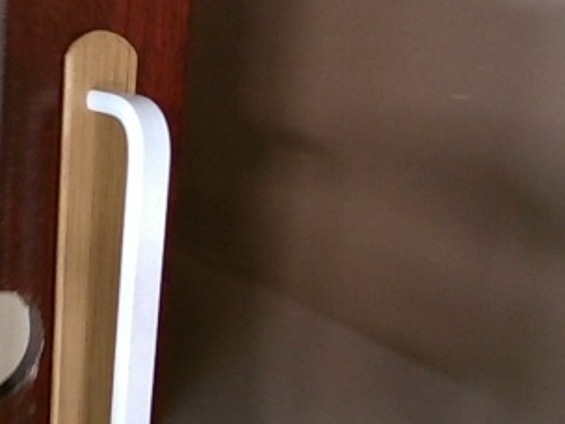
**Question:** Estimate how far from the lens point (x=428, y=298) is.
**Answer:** 33.0 cm

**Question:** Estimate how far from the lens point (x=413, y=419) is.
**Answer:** 34.2 cm

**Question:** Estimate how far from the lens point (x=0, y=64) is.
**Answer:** 20.0 cm

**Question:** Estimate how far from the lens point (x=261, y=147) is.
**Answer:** 39.6 cm

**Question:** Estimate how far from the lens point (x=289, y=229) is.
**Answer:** 38.7 cm

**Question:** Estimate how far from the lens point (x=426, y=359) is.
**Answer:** 33.4 cm

